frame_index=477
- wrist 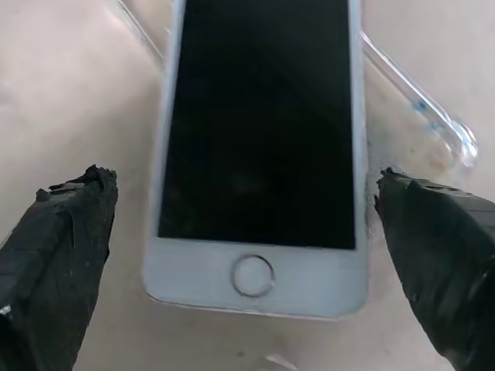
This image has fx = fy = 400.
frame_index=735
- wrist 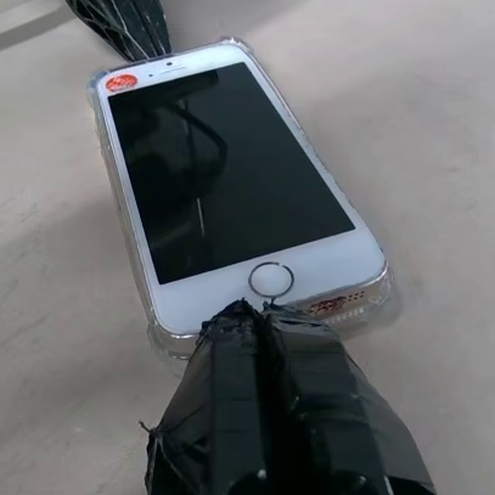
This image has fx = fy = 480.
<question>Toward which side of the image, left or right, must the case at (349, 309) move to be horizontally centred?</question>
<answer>left</answer>
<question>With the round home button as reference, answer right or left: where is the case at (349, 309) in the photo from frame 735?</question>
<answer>right</answer>
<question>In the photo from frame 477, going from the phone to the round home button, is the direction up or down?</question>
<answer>down</answer>
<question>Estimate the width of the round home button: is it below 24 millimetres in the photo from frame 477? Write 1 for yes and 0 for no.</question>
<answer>1</answer>
